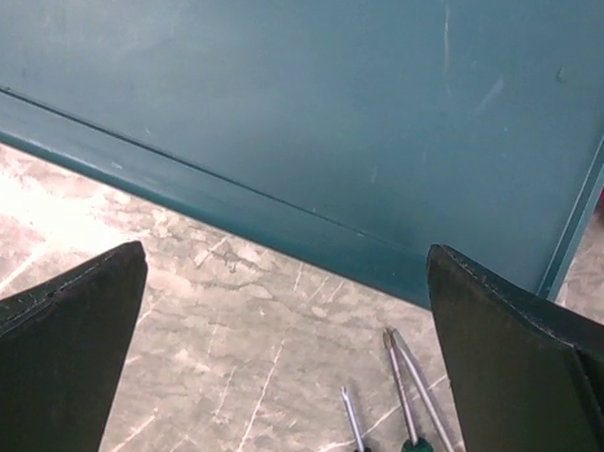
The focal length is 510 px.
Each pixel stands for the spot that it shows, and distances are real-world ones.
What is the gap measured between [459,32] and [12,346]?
0.472 ft

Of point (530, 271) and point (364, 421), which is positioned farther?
point (364, 421)

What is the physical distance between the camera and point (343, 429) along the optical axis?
1.106ft

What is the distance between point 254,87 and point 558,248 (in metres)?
0.109

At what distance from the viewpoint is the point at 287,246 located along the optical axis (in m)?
0.158

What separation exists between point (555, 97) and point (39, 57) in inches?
6.34

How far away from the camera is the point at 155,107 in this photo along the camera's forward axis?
0.507 ft

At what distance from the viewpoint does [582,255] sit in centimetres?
32.8

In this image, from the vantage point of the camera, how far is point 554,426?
3.02 inches

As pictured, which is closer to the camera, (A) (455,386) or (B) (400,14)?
(A) (455,386)

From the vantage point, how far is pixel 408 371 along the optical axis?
333 mm

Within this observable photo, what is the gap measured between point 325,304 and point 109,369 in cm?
21.1

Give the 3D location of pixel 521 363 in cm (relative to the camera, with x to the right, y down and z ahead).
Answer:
(3.7, 2.3, 8.7)

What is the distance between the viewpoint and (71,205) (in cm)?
31.4

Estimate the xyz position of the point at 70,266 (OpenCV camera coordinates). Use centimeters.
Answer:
(-14.5, 2.5, 31.9)

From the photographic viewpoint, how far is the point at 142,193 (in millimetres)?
155

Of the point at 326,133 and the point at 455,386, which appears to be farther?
the point at 326,133

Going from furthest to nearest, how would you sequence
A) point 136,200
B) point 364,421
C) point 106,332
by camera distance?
point 364,421
point 136,200
point 106,332

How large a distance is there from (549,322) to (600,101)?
0.103 m

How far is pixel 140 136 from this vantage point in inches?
6.13

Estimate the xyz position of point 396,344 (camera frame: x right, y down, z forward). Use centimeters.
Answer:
(6.0, 7.5, 33.1)

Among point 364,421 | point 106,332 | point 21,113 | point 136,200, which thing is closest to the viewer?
point 106,332
